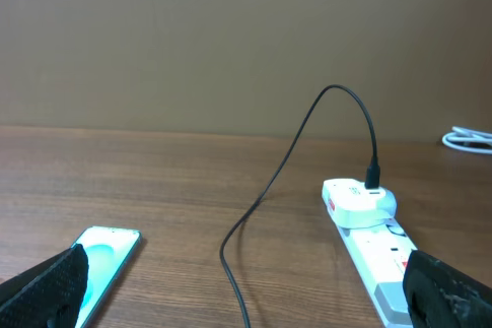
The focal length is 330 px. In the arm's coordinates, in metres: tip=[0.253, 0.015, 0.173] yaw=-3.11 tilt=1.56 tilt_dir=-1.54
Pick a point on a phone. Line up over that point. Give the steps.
Phone: at (111, 243)
Spot straight below the gripper: below the picture
Gap right in the picture: about -0.147 m
Gap up in the picture: about 0.206 m
Picture right, in the arm's axes = (cos(yaw), sin(yaw)) = (cos(-3.11), sin(-3.11)) = (-1.000, -0.032)
Picture up, in the arm's axes = (-sin(yaw), cos(yaw)) = (0.032, -1.000)
Move = gap right * picture right + gap up * picture up = -0.147 * (-1.000, -0.032) + 0.206 * (0.032, -1.000) = (0.154, -0.201) m
Goal = tip + move = (0.253, 0.015) + (0.154, -0.201) = (0.407, -0.186) m
Distance to move = sqrt(0.154^2 + (-0.201)^2) = 0.253 m
Already lined up (within 0.02 m)? 0.253 >= 0.02, so no
